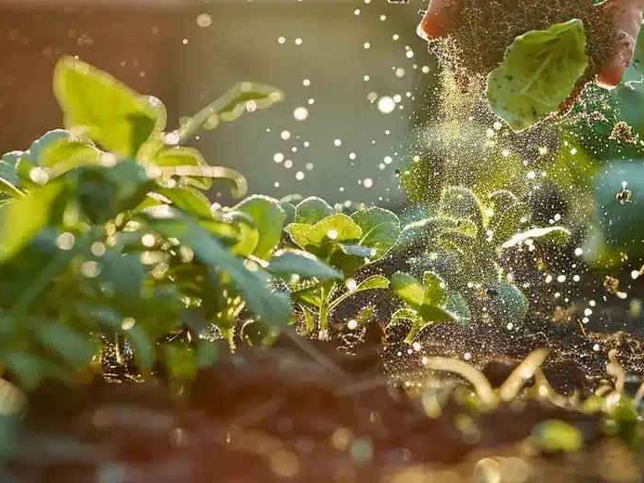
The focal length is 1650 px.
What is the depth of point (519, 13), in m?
0.773
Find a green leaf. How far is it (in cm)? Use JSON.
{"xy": [226, 264], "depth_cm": 51.9}
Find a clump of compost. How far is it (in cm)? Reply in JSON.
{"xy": [519, 18], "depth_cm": 77.1}
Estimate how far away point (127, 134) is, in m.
0.543
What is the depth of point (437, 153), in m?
0.832
